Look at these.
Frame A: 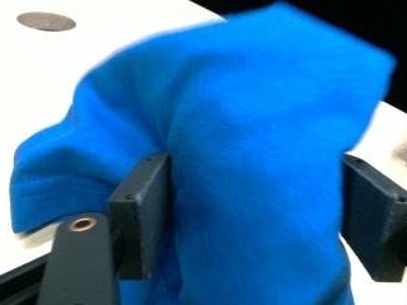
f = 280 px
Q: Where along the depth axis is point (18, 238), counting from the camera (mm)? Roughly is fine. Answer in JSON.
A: {"estimate_mm": 120}
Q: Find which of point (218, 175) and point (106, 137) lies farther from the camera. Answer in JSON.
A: {"estimate": "point (106, 137)"}
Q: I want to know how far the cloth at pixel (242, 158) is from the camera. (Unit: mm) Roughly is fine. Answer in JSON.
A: {"estimate_mm": 76}
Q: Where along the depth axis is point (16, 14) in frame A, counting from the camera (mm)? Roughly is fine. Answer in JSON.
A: {"estimate_mm": 282}
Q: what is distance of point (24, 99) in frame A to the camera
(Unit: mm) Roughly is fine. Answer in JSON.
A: {"estimate_mm": 190}
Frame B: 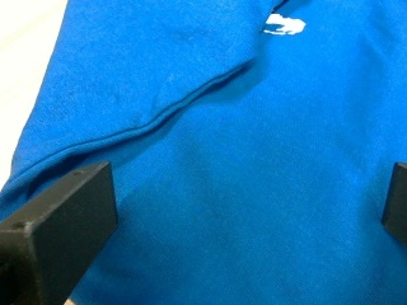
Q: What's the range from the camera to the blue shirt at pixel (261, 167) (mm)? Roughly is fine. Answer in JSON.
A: {"estimate_mm": 93}
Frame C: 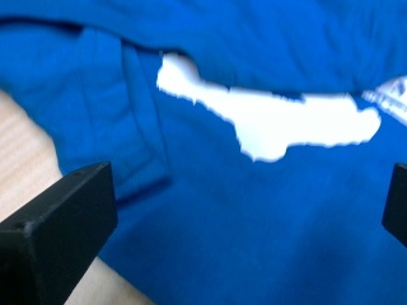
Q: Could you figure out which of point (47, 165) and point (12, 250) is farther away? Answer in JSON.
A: {"estimate": "point (47, 165)"}
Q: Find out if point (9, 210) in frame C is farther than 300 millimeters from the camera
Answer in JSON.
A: {"estimate": false}
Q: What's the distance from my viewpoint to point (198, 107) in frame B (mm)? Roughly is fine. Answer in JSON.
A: {"estimate_mm": 104}
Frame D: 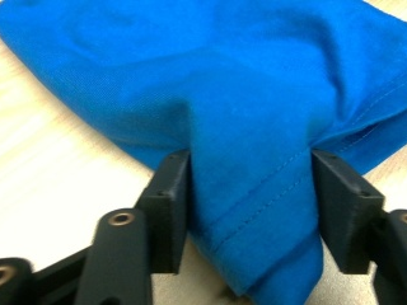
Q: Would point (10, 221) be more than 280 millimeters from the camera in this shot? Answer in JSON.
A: {"estimate": false}
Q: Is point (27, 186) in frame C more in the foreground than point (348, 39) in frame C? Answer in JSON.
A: {"estimate": true}
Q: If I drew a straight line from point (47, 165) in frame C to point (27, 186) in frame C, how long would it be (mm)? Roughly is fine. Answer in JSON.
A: {"estimate_mm": 12}
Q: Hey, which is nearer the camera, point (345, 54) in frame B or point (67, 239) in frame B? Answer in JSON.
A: {"estimate": "point (67, 239) in frame B"}
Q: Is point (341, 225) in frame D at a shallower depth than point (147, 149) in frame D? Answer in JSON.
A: {"estimate": true}
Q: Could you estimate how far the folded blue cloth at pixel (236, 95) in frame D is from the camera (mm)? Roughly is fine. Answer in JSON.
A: {"estimate_mm": 99}
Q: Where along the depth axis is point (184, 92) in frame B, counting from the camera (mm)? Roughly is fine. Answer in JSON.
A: {"estimate_mm": 104}
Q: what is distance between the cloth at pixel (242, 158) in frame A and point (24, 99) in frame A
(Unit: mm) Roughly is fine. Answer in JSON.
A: {"estimate_mm": 175}
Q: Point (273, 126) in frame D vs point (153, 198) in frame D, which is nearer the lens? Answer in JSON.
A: {"estimate": "point (153, 198) in frame D"}
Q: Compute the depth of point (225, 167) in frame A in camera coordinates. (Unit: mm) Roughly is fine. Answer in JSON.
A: {"estimate_mm": 78}
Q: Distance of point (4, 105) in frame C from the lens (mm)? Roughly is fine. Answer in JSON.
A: {"estimate_mm": 147}
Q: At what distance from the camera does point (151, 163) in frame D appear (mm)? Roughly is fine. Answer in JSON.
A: {"estimate_mm": 105}
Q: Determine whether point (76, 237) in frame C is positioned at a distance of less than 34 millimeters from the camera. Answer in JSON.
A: {"estimate": false}
